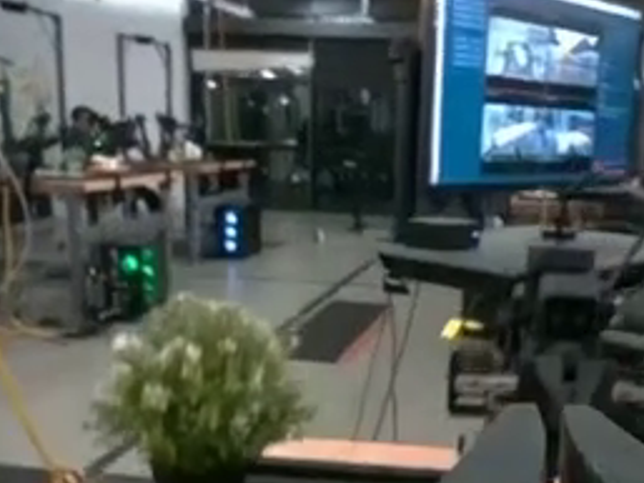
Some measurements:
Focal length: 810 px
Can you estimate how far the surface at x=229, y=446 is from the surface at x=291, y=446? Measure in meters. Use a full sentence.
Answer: Measured in 3D, the distance from the surface at x=291, y=446 to the surface at x=229, y=446 is 0.269m.
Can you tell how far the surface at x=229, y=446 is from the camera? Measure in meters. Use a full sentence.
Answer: Relative to the camera, the surface at x=229, y=446 sits at a depth of 0.689m.
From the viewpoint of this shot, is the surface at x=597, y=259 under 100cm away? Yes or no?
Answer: Yes
